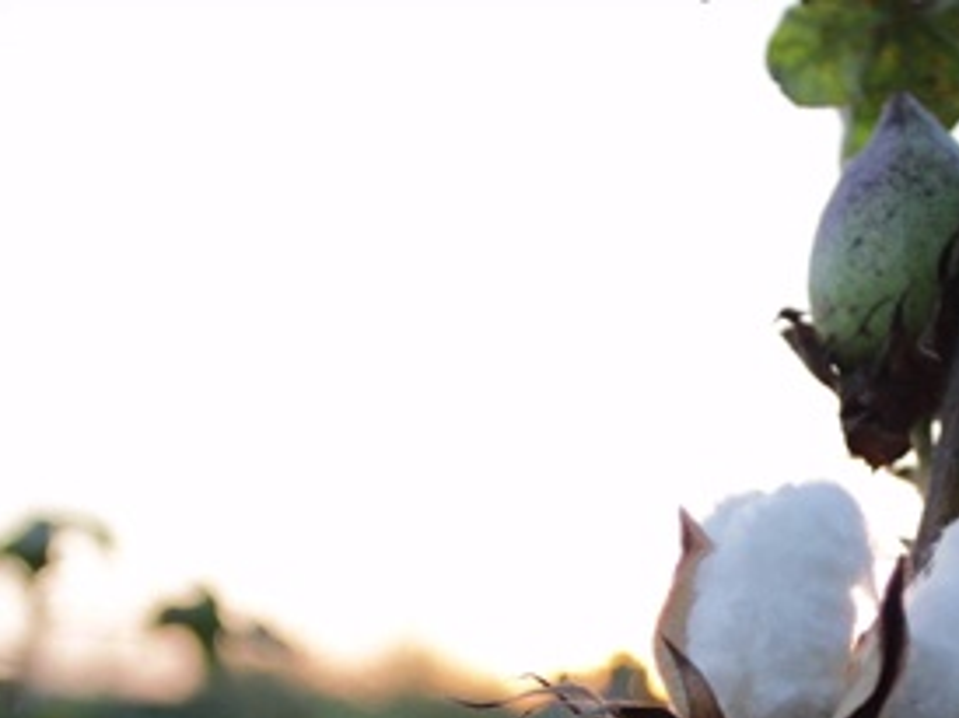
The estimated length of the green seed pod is 39 mm.
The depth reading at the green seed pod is 477 mm.
